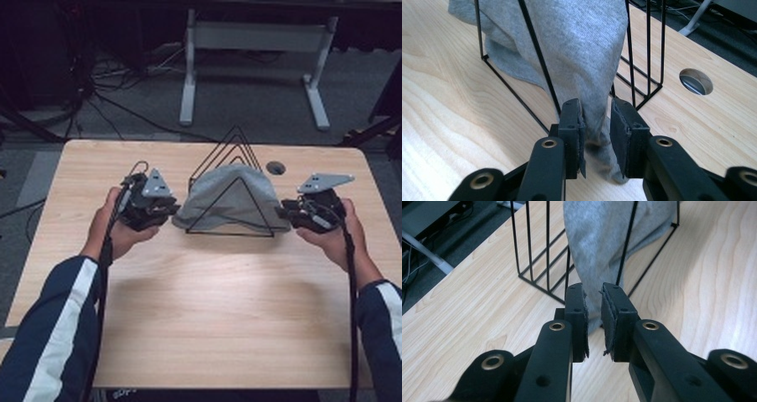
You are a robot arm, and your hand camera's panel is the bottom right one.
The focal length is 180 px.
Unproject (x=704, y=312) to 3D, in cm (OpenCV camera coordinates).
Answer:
(13.7, 1.2, 19.9)

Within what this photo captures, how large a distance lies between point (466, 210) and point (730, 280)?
217.8 cm

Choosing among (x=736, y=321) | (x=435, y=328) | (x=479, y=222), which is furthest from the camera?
(x=479, y=222)

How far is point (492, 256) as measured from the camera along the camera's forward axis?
0.314 meters

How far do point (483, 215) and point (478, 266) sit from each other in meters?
1.682

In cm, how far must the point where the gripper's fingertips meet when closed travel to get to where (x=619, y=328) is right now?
3.2

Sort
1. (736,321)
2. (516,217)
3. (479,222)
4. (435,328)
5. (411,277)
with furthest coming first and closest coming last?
1. (479,222)
2. (411,277)
3. (516,217)
4. (435,328)
5. (736,321)

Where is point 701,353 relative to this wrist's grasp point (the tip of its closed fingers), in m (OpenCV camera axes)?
(0.112, 0.050, 0.068)

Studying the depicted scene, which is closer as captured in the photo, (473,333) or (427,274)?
(473,333)

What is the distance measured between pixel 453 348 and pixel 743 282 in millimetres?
365

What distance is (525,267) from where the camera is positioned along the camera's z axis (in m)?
0.287

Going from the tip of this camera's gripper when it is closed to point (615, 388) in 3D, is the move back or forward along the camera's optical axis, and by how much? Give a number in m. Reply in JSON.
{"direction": "forward", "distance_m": 0.068}

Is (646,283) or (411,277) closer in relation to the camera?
(646,283)

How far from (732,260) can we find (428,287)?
167.8 cm

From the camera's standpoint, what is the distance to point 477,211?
5.604 ft

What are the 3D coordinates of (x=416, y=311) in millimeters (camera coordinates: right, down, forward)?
(-257, 15, 284)

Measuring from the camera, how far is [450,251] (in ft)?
4.816

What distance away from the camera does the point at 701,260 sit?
0.762 ft

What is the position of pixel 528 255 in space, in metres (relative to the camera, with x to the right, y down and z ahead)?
(-0.085, -0.077, 0.301)

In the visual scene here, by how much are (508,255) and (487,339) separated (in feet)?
0.488

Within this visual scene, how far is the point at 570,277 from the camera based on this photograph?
0.260m

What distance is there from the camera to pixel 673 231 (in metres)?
0.263

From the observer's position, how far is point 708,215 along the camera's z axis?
0.267 meters

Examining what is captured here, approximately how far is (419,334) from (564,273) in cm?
22.7

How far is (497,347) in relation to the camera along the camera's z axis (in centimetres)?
22.6

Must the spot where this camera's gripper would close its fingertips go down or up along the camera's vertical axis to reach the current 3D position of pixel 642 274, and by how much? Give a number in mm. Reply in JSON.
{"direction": "up", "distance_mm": 38}

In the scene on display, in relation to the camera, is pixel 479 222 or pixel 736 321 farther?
pixel 479 222
